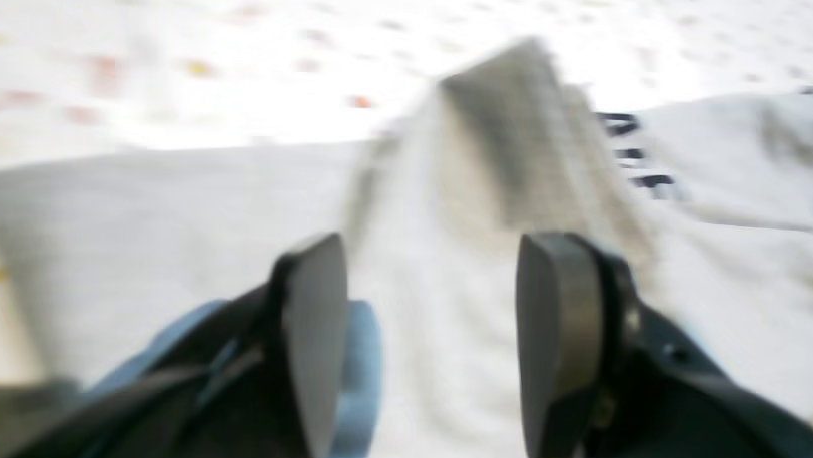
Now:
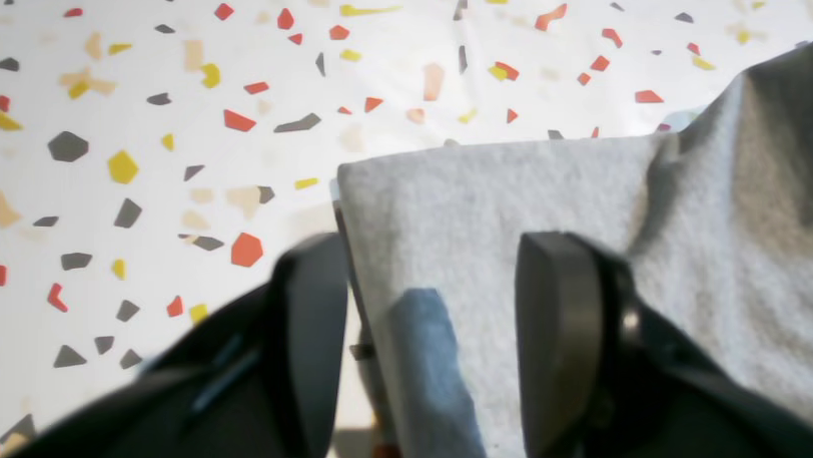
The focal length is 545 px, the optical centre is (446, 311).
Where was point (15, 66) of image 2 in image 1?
out of view
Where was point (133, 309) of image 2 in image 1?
out of view
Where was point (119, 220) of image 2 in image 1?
out of view
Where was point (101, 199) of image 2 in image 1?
out of view
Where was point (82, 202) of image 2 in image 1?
out of view
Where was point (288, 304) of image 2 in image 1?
on the gripper
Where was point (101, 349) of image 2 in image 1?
out of view
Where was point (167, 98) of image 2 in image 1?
out of view
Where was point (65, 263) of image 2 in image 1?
out of view
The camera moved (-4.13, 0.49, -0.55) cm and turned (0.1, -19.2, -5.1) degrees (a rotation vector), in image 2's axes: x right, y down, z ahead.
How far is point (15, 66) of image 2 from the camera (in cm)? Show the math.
Match in image 1: out of view, so can't triangulate
Estimated depth ≈ 22.0 cm
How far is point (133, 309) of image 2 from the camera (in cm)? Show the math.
Match in image 1: out of view, so can't triangulate
Estimated depth ≈ 19.4 cm
